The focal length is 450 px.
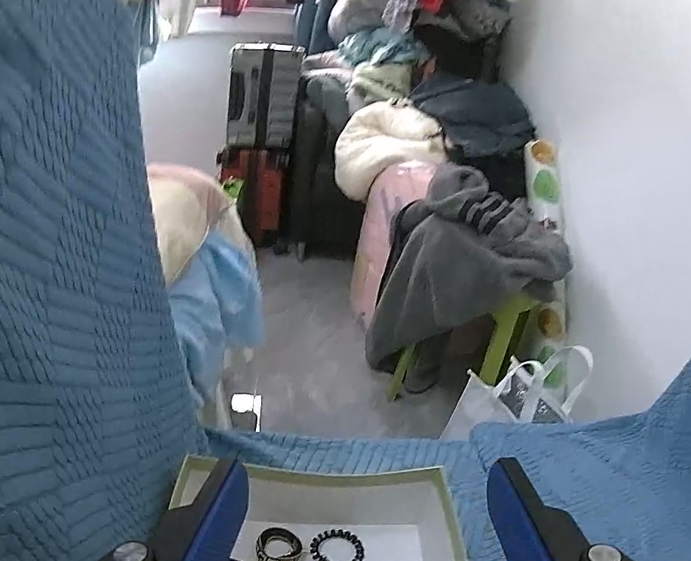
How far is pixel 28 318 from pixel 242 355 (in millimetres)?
905

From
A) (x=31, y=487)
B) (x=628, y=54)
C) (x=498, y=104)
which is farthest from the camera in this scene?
(x=498, y=104)

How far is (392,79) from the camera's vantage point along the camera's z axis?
1.482 metres

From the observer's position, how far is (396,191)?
1251 millimetres

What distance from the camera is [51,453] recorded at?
0.201 metres

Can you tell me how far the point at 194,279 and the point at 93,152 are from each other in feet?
1.148

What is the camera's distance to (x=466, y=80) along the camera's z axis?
53.10 inches

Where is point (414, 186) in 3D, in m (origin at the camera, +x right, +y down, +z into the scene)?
(0.182, -0.256, 1.200)

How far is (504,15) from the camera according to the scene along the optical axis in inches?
58.51

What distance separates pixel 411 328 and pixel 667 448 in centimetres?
65.2

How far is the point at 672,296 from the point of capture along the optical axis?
0.734m

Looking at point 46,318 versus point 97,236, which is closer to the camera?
point 46,318

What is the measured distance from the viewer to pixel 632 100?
0.866 metres

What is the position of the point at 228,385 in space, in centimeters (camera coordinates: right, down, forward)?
(-32.6, 28.4, 119.7)

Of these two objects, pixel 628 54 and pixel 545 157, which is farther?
pixel 545 157

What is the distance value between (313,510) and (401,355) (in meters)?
0.786

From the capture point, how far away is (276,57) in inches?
59.88

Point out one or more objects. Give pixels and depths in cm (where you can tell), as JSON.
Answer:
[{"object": "patterned bangle", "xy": [282, 548]}, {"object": "grey garment", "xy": [476, 276], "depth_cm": 91.7}, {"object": "black coil hair tie", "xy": [337, 550]}, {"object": "white bag", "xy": [520, 401]}, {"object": "shallow white box", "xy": [444, 514], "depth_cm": 36.8}]
